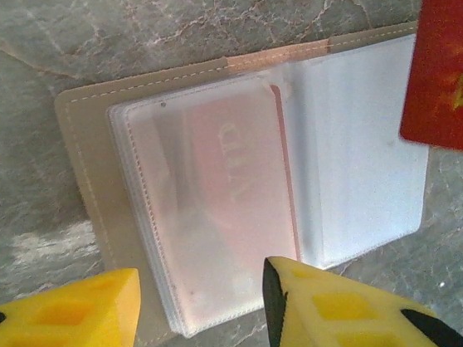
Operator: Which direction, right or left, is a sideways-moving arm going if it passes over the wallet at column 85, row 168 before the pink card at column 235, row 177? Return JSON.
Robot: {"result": "right"}
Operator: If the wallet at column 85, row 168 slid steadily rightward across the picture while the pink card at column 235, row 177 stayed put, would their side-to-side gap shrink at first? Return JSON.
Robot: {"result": "yes"}
